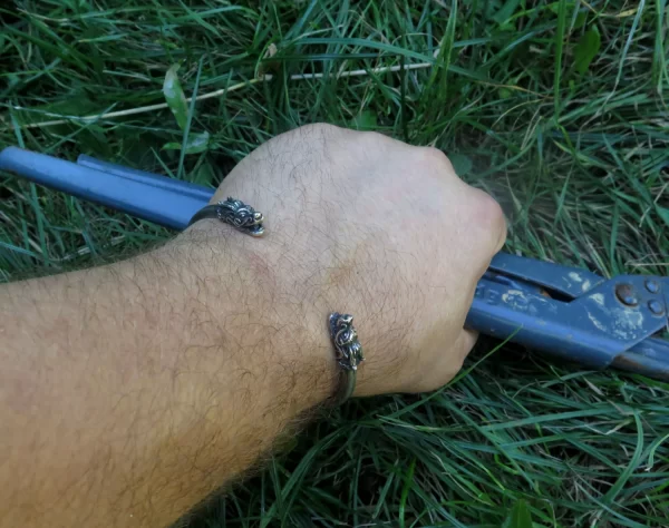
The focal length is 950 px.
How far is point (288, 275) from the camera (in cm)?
27.4
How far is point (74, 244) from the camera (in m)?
0.37
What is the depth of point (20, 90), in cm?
38.5
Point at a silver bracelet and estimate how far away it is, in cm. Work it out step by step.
Position in the image: (336, 320)
Edges: (222, 202), (356, 375)
Span in pixels = sqrt((356 - 222)^2 + (375 - 202)^2) = 219 px
Actual span: about 6.3 cm
Depth = focal length * actual span / span in pixels = 950 * 6.3 / 219 = 27.3 cm
